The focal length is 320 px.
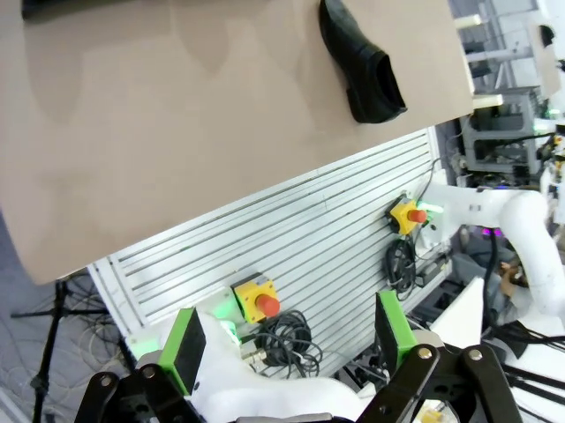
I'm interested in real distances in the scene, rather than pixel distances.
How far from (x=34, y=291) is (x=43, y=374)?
813mm

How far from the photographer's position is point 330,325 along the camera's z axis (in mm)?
826

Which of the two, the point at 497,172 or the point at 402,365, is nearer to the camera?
the point at 402,365

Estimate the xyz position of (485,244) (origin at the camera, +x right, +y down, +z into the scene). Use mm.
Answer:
(1805, 253, 2501)

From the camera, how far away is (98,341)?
114.4cm

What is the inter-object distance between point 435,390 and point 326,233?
68.6 cm

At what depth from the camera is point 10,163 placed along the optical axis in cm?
30.1

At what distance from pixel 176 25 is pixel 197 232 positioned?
375 millimetres

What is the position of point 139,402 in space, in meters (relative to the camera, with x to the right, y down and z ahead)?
(-0.053, 0.067, 0.094)

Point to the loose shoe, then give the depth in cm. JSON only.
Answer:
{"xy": [362, 62], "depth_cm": 50.3}

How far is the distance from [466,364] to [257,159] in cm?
44.8

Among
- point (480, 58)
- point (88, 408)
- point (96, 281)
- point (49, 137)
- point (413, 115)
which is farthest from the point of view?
point (480, 58)

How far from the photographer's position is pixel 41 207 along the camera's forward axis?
0.334m

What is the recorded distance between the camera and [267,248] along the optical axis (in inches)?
27.24

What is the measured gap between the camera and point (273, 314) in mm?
603

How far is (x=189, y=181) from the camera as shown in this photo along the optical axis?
0.445 meters

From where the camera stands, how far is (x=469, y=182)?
2540mm

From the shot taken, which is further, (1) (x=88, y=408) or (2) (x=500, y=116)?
(2) (x=500, y=116)
